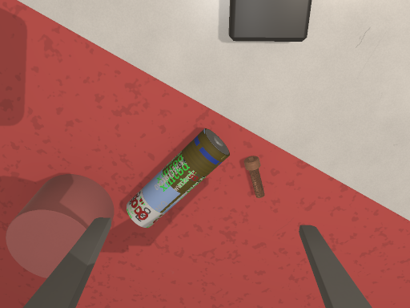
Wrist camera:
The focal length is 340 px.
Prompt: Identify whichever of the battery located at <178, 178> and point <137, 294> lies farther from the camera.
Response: point <137, 294>

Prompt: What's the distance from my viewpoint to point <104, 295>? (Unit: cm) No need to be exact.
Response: 26

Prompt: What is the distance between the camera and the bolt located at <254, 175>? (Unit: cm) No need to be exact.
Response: 20

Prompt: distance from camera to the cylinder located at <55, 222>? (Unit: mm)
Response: 181

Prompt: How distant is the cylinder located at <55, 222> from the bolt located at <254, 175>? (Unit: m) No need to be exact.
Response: 0.12

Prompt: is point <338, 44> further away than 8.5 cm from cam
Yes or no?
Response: yes

